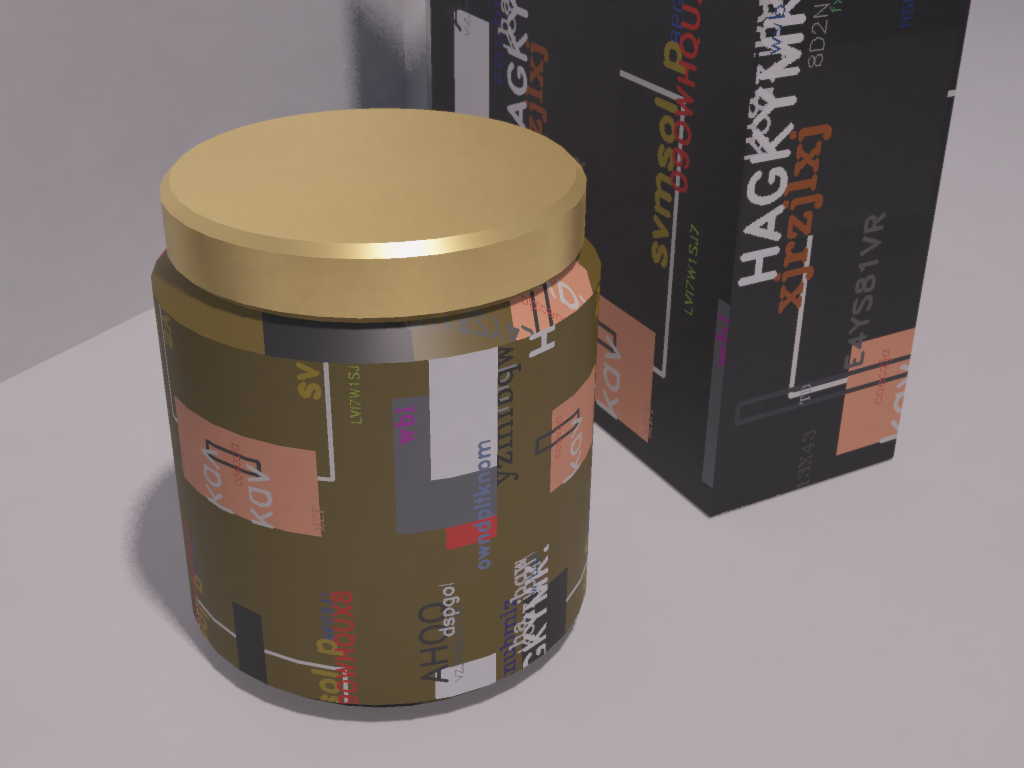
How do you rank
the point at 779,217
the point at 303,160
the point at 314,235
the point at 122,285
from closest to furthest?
1. the point at 314,235
2. the point at 303,160
3. the point at 779,217
4. the point at 122,285

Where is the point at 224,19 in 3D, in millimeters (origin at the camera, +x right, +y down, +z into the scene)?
(-94, -119, 438)

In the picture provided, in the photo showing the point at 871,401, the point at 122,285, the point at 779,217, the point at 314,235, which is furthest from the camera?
the point at 122,285

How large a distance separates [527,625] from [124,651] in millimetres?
89

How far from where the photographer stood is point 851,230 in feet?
1.04

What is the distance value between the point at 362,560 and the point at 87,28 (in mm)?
218

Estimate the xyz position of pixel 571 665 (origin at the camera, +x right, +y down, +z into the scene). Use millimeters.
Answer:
(13, 60, 287)

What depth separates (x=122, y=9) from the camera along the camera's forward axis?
40.0cm

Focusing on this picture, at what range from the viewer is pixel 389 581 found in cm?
25.3

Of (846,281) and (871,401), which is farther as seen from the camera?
(871,401)

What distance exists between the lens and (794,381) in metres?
0.33

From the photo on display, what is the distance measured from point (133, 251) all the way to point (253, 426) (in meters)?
0.21

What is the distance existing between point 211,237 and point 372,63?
29.6 cm

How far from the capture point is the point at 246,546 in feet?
0.84

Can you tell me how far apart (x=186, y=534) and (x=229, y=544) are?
22 millimetres

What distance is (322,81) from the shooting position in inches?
19.28

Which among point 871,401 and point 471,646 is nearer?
point 471,646

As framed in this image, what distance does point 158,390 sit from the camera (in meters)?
0.39

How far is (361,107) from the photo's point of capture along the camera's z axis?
0.51 meters

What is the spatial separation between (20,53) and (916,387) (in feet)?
0.90

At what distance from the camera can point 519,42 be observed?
0.37 m

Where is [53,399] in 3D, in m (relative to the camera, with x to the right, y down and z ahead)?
(-0.133, 0.004, 0.388)
